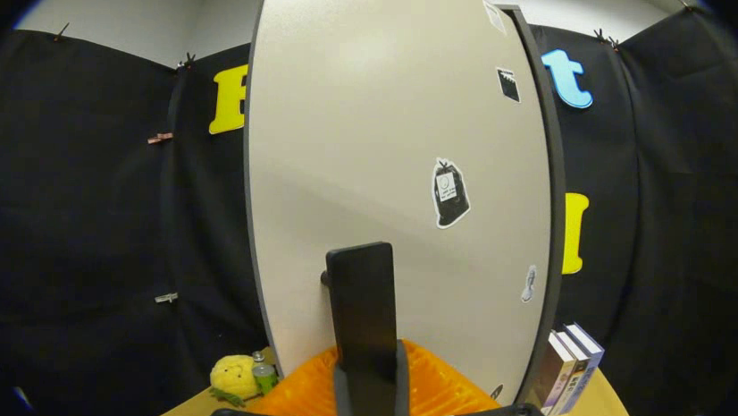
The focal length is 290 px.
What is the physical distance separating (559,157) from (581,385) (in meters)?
0.509

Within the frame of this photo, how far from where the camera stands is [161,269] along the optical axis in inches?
32.08

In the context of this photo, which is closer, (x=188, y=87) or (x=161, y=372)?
(x=161, y=372)

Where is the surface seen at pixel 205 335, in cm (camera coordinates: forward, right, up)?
(82.8, -58.7, -50.7)

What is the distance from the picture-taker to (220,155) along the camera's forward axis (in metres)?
0.894

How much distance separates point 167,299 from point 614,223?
156.9 centimetres

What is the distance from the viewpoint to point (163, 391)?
2.097ft

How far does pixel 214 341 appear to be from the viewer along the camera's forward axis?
0.833m

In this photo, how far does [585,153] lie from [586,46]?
0.518 meters

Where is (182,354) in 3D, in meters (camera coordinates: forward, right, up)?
(0.784, -0.694, -0.607)

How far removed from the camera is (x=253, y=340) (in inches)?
34.96

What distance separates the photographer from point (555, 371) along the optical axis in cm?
38.3

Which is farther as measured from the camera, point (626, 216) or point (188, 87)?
point (188, 87)

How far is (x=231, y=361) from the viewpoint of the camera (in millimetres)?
607

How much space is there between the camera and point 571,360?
36.1 cm

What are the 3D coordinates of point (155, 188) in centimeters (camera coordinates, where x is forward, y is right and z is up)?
(83.9, -76.1, 8.9)

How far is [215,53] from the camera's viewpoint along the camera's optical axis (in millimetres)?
908

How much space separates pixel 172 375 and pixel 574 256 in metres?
1.478

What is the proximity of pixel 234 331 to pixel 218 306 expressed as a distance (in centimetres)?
11.7

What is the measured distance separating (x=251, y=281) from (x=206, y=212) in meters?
0.310
